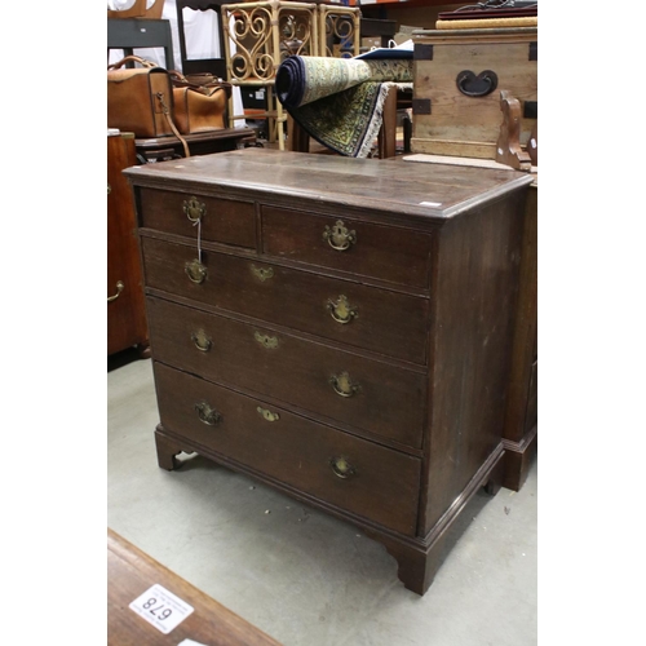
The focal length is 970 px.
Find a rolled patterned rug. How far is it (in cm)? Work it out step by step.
Position in the image: (340, 97)
Edges: (277, 96), (411, 82)
Size in pixels = √((411 - 277)² + (96 - 82)²) = 135 px
Real size ≈ 42.5 cm
Distance = focal length × real size / size in pixels = 970 × 42.5 / 135 = 305.4 cm
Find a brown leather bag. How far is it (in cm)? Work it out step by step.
Position in the image: (141, 100)
Edges: (118, 62), (186, 155)
Size in pixels = √((186 - 118)² + (155 - 62)²) = 115 px
Real size ≈ 42.8 cm
Distance = focal length × real size / size in pixels = 970 × 42.8 / 115 = 361.0 cm
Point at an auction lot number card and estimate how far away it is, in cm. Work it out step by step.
Position in the image: (162, 607)
Edges: (135, 600), (186, 616)
Size in pixels = √((186 - 135)² + (616 - 600)²) = 53 px
Real size ≈ 9.8 cm
Distance = focal length × real size / size in pixels = 970 × 9.8 / 53 = 179.4 cm
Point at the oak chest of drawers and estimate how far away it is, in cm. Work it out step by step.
Position in the image: (336, 331)
Edges: (181, 160), (479, 486)
Size in pixels = √((479 - 181)² + (486 - 160)²) = 442 px
Real size ≈ 112.8 cm
Distance = focal length × real size / size in pixels = 970 × 112.8 / 442 = 247.5 cm
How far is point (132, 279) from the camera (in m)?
3.700
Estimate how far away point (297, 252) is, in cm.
238.8
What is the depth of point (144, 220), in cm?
271.1
